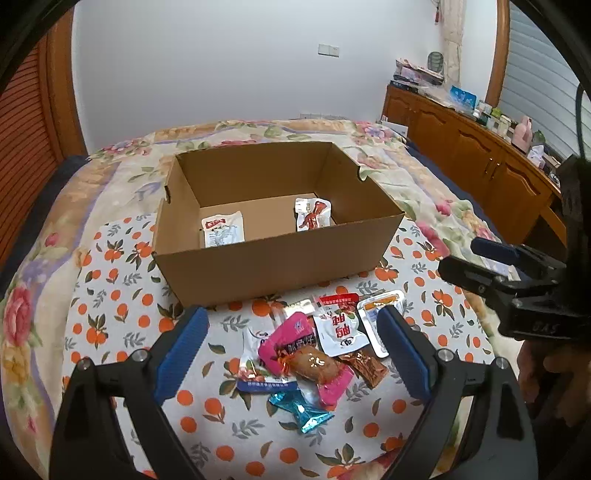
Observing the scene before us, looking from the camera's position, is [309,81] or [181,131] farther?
[309,81]

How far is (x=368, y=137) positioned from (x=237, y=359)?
998 millimetres

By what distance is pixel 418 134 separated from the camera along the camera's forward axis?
138.9 centimetres

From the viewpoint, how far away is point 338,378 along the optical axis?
0.223m

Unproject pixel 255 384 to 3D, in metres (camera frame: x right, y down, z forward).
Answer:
(-0.042, 0.154, 0.214)

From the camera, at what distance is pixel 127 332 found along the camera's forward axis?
0.795ft

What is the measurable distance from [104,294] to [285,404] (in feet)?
1.067

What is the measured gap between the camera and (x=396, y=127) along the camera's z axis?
1540 mm

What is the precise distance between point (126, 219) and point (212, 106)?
1.389 metres

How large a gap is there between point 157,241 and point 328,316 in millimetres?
236

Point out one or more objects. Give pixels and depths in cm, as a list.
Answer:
- red-printed packet [312, 214]: 42.5 cm
- cardboard box [273, 266]: 26.3 cm
- white packet [222, 231]: 38.0 cm

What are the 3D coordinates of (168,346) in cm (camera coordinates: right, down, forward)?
(-5.2, 4.2, 7.7)

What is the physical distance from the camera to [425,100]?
1203mm

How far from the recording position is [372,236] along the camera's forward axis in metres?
0.287

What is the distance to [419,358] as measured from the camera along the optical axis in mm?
71

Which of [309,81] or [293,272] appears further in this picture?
[309,81]

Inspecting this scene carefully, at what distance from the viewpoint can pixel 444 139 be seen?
116.9 cm

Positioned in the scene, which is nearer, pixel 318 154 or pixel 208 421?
pixel 208 421
